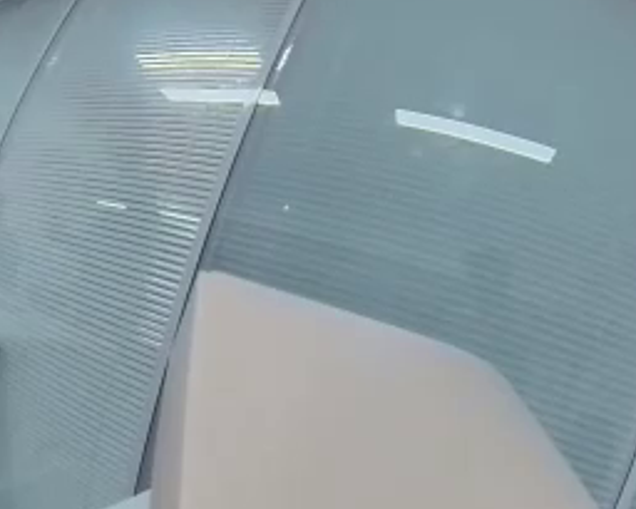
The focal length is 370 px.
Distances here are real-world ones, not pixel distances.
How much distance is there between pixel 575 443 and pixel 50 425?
137.9cm

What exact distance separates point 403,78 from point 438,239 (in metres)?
0.439

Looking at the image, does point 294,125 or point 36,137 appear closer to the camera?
point 294,125

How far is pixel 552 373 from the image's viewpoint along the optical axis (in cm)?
67.6

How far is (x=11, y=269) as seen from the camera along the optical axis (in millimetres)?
1086

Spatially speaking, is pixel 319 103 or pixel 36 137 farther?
pixel 36 137

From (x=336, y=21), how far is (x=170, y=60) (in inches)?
20.56

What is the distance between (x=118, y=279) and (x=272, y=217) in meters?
0.460

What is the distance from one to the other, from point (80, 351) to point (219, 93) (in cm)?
82.4

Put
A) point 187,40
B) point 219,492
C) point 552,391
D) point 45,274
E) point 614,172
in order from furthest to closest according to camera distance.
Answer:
1. point 187,40
2. point 45,274
3. point 614,172
4. point 552,391
5. point 219,492

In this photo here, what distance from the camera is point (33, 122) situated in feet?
4.134

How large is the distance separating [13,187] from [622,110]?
6.215 feet

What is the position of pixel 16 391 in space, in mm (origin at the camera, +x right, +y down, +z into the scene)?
(-981, 387, 956)

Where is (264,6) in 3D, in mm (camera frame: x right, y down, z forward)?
(-160, -787, 1128)

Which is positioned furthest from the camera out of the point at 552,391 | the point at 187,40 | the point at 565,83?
the point at 187,40

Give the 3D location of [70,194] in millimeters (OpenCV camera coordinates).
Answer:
(-774, -221, 1092)

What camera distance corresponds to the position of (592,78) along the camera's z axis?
2.778 feet

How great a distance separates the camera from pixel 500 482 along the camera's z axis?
0.105m

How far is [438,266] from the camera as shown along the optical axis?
79.1 cm

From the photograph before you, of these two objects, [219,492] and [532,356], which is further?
[532,356]

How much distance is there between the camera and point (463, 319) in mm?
749

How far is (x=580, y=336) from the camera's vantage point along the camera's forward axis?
26.99 inches

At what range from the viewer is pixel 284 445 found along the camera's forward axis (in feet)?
0.298
